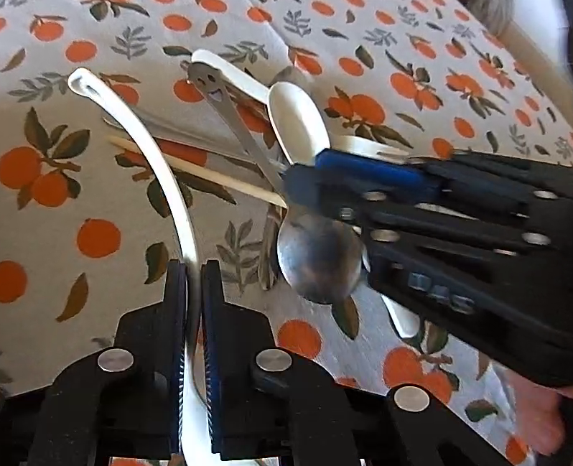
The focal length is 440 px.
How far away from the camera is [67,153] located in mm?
209

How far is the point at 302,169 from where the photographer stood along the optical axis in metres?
0.190

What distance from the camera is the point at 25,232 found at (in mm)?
182

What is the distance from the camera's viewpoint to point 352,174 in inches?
7.35

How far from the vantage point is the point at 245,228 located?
0.224 metres

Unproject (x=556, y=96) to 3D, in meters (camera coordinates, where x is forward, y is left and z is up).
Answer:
(1.495, -1.127, 0.482)

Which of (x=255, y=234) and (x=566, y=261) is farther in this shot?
(x=255, y=234)

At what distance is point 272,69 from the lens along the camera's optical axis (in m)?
0.289

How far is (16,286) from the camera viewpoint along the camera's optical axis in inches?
6.68

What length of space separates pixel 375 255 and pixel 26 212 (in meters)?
0.161

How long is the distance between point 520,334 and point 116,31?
0.291 m

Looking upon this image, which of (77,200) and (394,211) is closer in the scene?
(394,211)

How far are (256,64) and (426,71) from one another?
159 mm

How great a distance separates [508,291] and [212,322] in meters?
0.081

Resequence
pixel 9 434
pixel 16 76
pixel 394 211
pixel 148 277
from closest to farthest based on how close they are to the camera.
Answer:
1. pixel 9 434
2. pixel 394 211
3. pixel 148 277
4. pixel 16 76

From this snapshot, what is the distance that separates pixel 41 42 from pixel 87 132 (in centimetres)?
8.9

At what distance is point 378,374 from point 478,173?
10.4 cm

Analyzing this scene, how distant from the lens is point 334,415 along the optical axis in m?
0.073

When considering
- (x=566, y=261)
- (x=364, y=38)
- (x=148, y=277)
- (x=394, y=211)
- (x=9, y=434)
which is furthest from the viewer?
(x=364, y=38)

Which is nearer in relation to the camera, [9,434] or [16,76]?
[9,434]

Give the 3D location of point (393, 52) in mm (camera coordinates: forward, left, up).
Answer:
(350, -97, 149)

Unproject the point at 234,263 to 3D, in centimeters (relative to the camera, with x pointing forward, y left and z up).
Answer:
(21.3, 2.5, -1.5)

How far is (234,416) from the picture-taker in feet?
0.249
